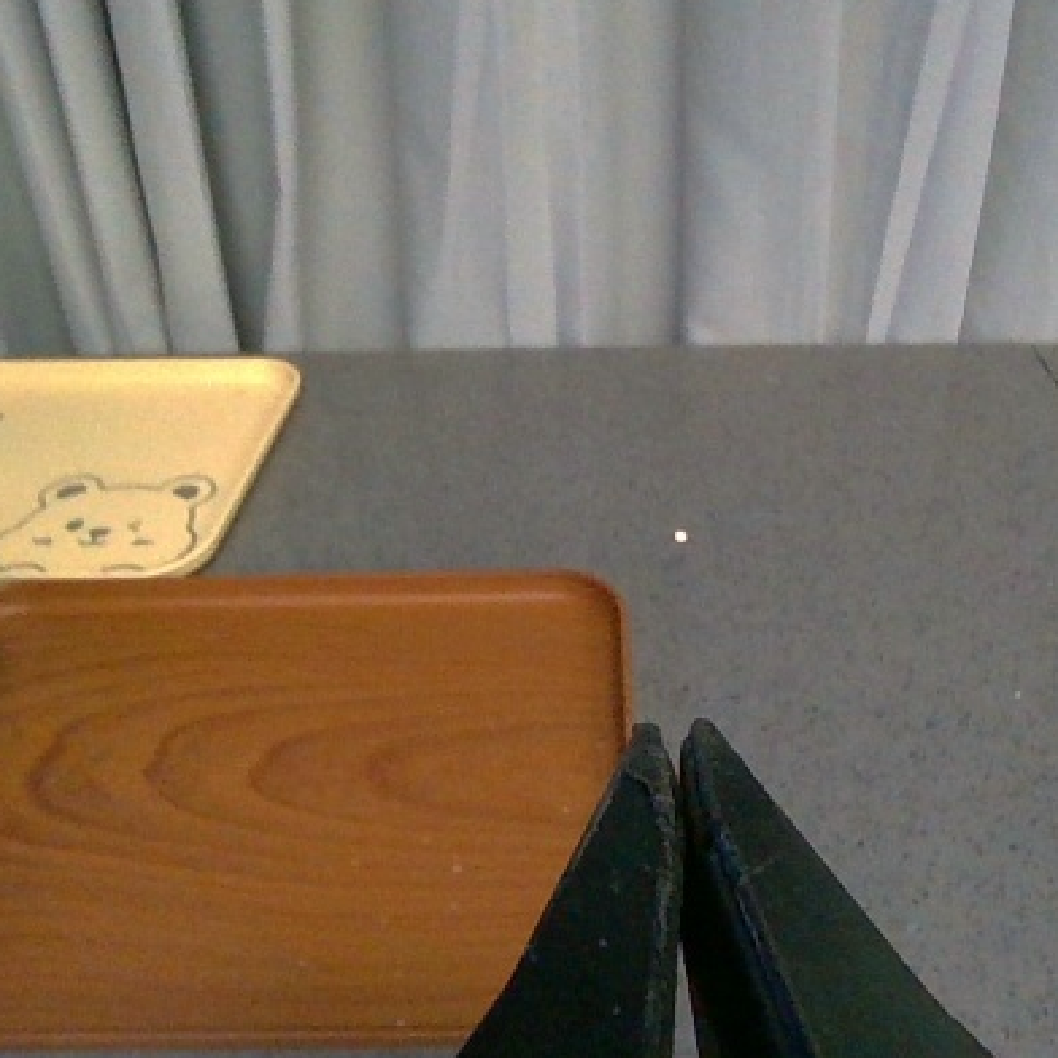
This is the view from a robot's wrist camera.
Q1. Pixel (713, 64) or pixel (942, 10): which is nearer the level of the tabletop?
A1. pixel (713, 64)

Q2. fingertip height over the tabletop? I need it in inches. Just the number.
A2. 9.3

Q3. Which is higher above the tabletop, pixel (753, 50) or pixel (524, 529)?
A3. pixel (753, 50)

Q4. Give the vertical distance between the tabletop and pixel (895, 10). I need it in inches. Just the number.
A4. 8.4

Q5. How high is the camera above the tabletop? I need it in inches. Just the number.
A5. 12.2

